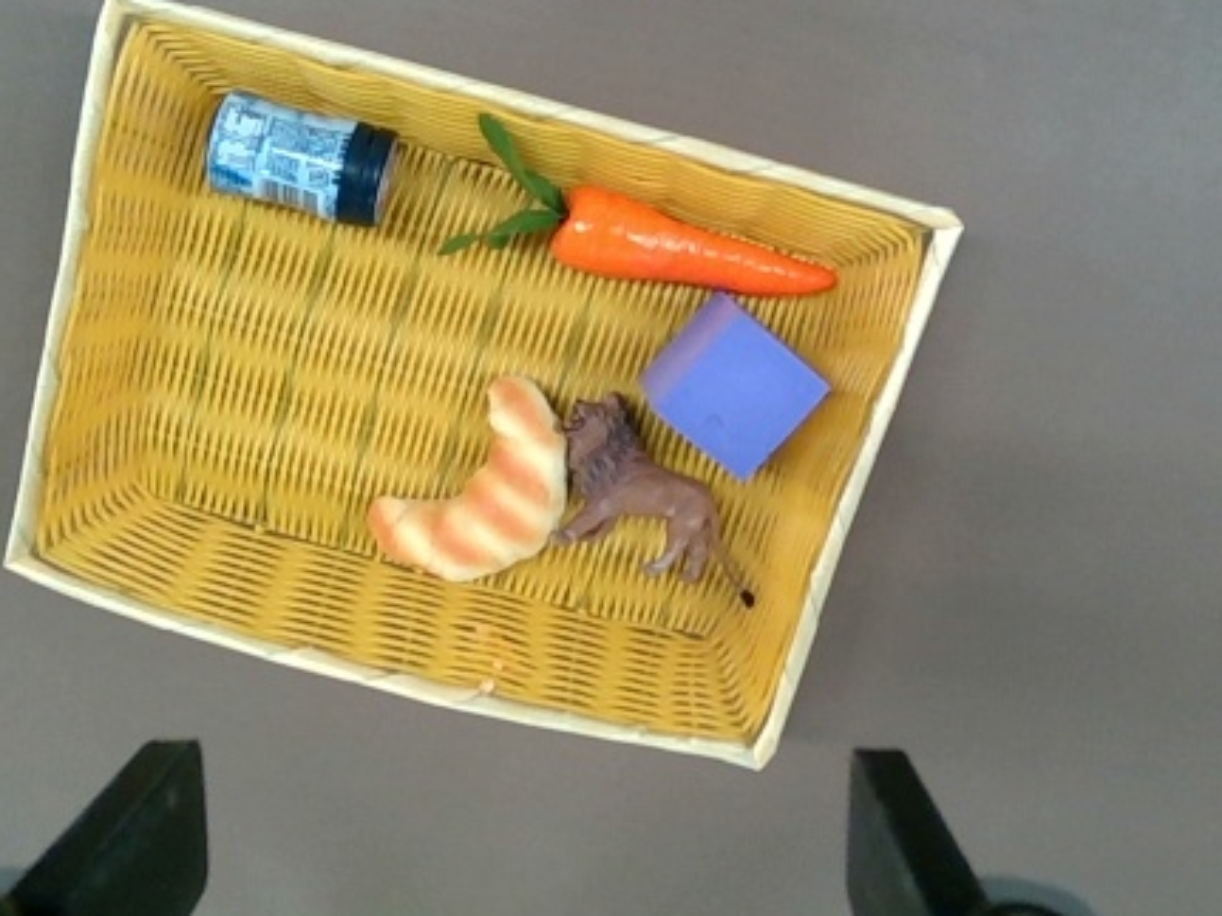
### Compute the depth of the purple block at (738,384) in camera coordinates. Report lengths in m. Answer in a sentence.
The camera sees the purple block at (738,384) at a depth of 0.506 meters.

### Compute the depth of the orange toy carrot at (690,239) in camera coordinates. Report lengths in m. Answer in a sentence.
The camera sees the orange toy carrot at (690,239) at a depth of 0.526 meters.

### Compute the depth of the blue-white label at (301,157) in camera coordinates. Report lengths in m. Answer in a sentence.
The camera sees the blue-white label at (301,157) at a depth of 0.490 meters.

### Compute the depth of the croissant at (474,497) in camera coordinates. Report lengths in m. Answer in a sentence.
The camera sees the croissant at (474,497) at a depth of 0.554 meters.

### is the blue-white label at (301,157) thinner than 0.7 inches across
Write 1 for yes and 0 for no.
0

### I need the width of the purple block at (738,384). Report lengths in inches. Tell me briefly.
The purple block at (738,384) is approximately 3.0 inches in width.

